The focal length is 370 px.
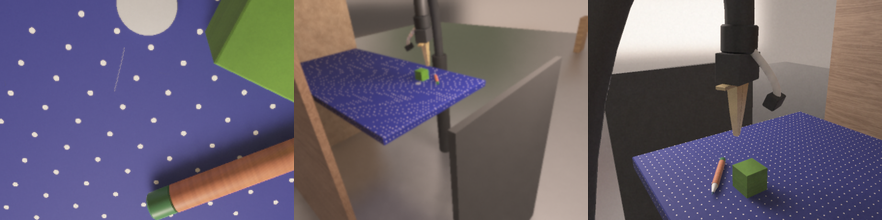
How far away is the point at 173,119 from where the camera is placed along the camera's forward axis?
0.545 ft

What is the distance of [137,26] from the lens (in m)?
0.149

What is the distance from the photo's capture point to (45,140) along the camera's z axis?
176mm

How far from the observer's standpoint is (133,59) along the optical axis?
0.513 ft

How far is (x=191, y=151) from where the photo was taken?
172 mm

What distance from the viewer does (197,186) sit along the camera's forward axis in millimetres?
166

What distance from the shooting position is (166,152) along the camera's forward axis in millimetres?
173
